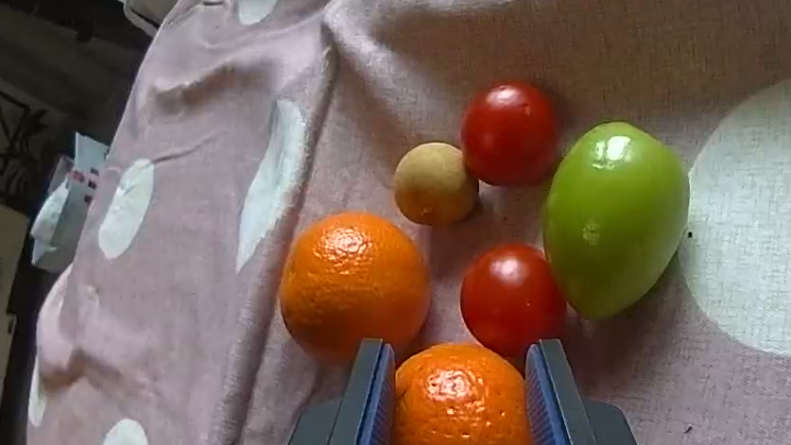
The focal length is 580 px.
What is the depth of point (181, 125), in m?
0.343
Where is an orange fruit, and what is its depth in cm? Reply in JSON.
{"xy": [354, 282], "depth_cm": 15.5}
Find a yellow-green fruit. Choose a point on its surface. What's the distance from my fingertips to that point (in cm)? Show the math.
Where the fingertips would meet: at (465, 367), depth ~ 12.9 cm
Yellow-green fruit: at (433, 183), depth ~ 17.3 cm
Ahead = object depth - fingertip depth = 17.3 - 12.9 = 4.4 cm
Right of the fingertips ~ -0.9 cm
Down from the fingertips ~ -4.3 cm
Distance = sqrt(ahead**2 + right**2 + down**2) = sqrt(4.4**2 + (-0.9)**2 + (-4.3)**2) = 6.2 cm
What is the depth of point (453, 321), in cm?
17.4
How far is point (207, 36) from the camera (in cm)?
37.7
